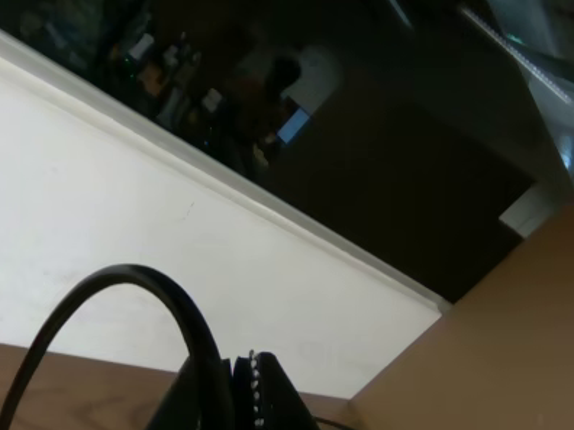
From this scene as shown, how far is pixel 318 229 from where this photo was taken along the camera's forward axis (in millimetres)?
847

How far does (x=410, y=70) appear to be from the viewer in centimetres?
84.2

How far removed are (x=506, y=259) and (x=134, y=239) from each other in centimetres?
95.5

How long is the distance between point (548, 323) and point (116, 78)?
3.474 feet

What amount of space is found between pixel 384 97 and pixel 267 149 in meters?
0.240

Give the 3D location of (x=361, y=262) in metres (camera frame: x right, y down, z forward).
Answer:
(0.143, 0.094, 0.949)

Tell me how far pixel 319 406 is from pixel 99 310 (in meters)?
0.714

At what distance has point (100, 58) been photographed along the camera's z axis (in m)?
0.534

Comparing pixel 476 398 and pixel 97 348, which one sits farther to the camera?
pixel 476 398

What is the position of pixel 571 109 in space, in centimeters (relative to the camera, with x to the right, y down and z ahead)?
(208.0, -78.1, 370.0)

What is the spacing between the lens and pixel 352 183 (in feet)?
3.059

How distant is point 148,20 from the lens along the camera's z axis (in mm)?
548

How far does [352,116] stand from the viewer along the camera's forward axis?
83.7cm

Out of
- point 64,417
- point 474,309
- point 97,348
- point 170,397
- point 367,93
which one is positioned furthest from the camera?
point 474,309

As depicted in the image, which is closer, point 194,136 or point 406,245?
point 194,136

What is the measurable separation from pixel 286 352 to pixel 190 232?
458 mm

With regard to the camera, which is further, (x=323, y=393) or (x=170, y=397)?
(x=323, y=393)

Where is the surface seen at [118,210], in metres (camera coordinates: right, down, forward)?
(-0.220, -0.006, 0.591)

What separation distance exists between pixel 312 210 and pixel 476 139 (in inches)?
16.14

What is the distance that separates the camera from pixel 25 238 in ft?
1.794

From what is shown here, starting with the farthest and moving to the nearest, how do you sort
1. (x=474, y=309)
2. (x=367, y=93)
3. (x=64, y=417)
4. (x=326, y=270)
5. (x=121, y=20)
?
(x=474, y=309) → (x=326, y=270) → (x=367, y=93) → (x=64, y=417) → (x=121, y=20)

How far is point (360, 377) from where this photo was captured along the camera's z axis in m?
1.291

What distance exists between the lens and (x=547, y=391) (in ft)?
3.567
